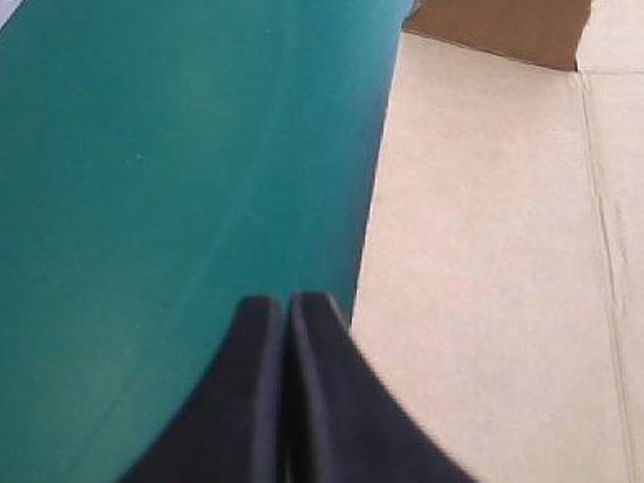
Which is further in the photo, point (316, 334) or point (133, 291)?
point (133, 291)

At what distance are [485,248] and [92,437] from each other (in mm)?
174

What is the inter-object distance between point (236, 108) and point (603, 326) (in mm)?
215

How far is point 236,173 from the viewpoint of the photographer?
402 millimetres

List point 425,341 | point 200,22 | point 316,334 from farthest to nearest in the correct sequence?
point 200,22
point 425,341
point 316,334

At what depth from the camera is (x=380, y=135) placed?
41.8cm

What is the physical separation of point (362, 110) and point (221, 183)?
0.09 metres

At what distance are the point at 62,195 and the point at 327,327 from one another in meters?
0.32

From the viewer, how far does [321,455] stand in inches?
3.16

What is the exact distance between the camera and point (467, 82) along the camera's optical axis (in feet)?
1.43

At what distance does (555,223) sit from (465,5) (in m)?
0.13

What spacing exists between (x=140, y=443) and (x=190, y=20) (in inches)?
11.60

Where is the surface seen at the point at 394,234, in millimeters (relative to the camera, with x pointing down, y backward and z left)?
(-3, -358, -31)

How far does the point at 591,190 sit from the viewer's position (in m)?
0.38

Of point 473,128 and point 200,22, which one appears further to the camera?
point 200,22

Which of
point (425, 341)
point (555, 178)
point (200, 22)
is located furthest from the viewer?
point (200, 22)

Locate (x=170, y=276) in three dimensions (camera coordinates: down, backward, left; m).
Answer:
(0.015, -0.357, 0.066)

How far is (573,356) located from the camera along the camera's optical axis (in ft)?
1.05

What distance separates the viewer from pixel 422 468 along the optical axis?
0.08 meters

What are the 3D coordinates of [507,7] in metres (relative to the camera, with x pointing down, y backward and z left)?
(-0.120, -0.417, -0.095)

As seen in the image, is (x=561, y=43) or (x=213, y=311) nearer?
(x=213, y=311)

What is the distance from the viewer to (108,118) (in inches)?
17.30

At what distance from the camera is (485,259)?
1.149 feet
